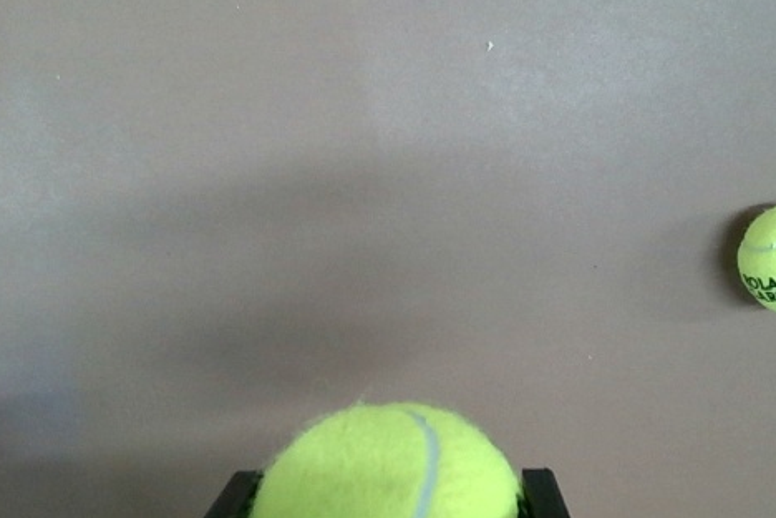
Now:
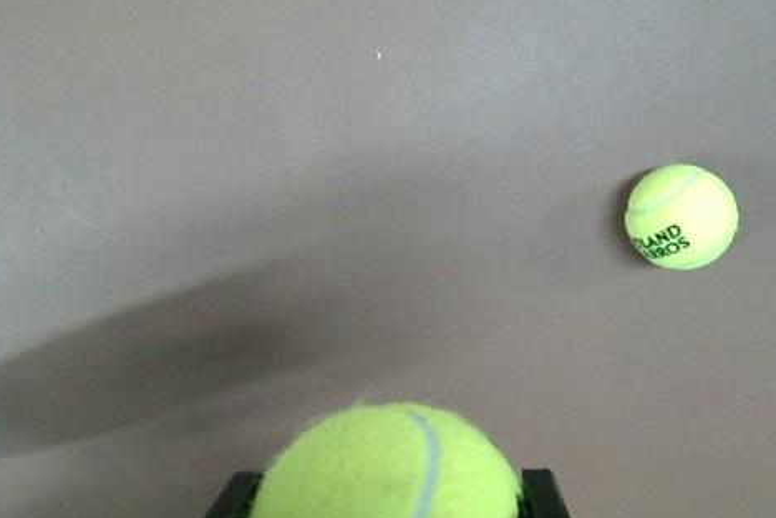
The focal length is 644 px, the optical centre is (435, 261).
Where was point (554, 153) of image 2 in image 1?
[666, 174]
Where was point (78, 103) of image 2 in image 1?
[150, 60]
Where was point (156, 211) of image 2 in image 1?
[221, 189]
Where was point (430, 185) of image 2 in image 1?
[527, 193]
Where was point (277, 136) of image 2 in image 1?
[366, 122]
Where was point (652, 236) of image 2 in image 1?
[775, 278]
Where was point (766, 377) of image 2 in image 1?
out of view
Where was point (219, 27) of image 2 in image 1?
out of view
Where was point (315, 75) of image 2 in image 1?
[417, 59]
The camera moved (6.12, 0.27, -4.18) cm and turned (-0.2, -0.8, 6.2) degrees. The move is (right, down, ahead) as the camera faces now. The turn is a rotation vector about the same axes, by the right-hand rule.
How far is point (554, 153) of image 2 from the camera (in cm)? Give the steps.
In image 1: (666, 174)
Lens distortion: small
With the camera's turn undone = (666, 174) rotated by (0.2, 0.8, -6.2) degrees = (665, 146)
Shift in x = 665 − 554 = 111 px
Pixels from centre = 665 − 435 = 230 px
Depth = (focal length × move right − pixels from centre × move ahead) / shift = (644 × 6.12 − 230 × (-4.18)) / 111 = (3941.28 − (-961.4)) / 111 = 4902.68 / 111 = 44.2 cm
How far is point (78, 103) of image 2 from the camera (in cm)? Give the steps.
In image 1: (150, 60)
Lens distortion: small
With the camera's turn undone = (150, 60) rotated by (0.2, 0.8, -6.2) degrees = (140, 90)
Shift in x = 140 − 78 = 62 px
Pixels from centre = 140 − 435 = -295 px
Depth = (focal length × move right − pixels from centre × move ahead) / shift = (644 × 6.12 − (-295) × (-4.18)) / 62 = (3941.28 − 1233.1) / 62 = 2708.18 / 62 = 43.7 cm
